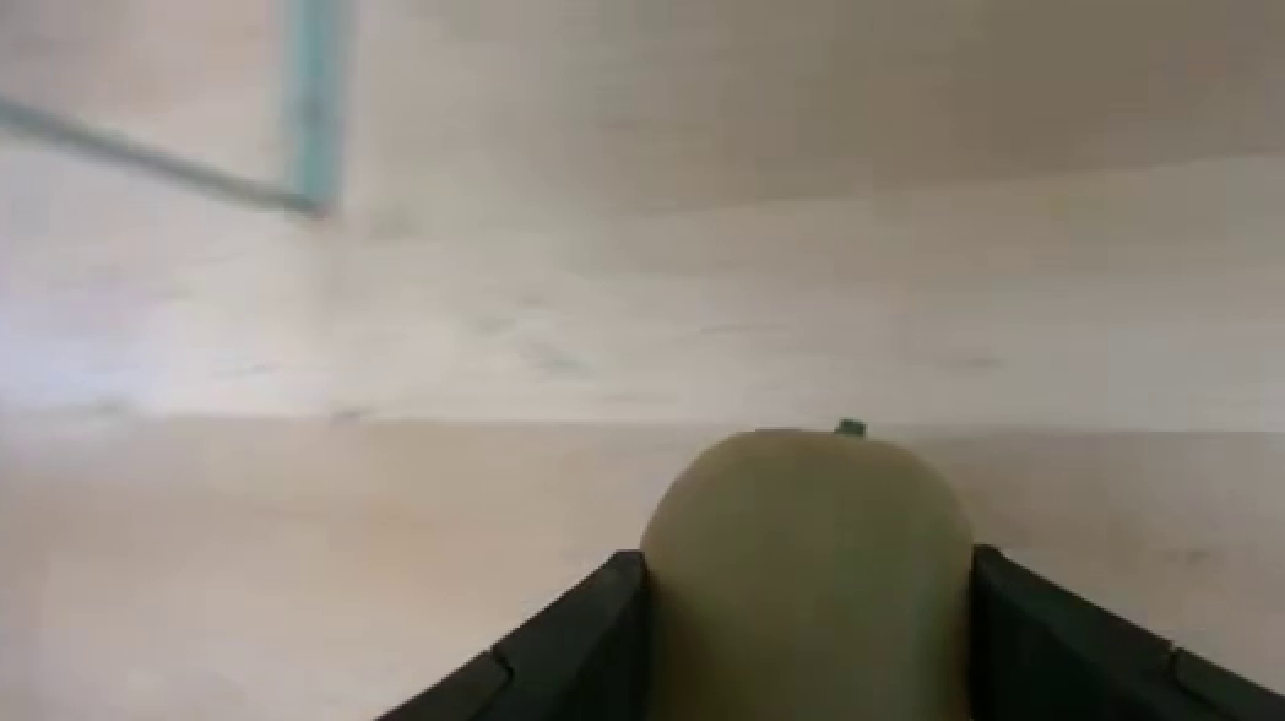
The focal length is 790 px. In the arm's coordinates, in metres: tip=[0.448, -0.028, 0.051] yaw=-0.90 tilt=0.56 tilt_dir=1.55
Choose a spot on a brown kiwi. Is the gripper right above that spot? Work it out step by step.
Brown kiwi: at (803, 624)
Spot straight below the gripper: (796, 582)
Gap right in the picture ≈ 0.007 m
Gap up in the picture ≈ -0.001 m
Picture right, in the arm's axes = (cos(yaw), sin(yaw)) = (cos(-0.90), sin(-0.90)) = (0.622, -0.783)
Picture up, in the arm's axes = (-sin(yaw), cos(yaw)) = (0.783, 0.622)
Move = gap right × picture right + gap up × picture up = 0.007 × (0.622, -0.783) + (-0.001) × (0.783, 0.622) = (0.004, -0.006) m
Target = tip + move = (0.448, -0.028) + (0.004, -0.006) = (0.452, -0.034) m
Length of the move = √(0.004² + (-0.006)²) = 0.007 m
Lined up (within 0.02 m)? 0.007 < 0.02, so yes
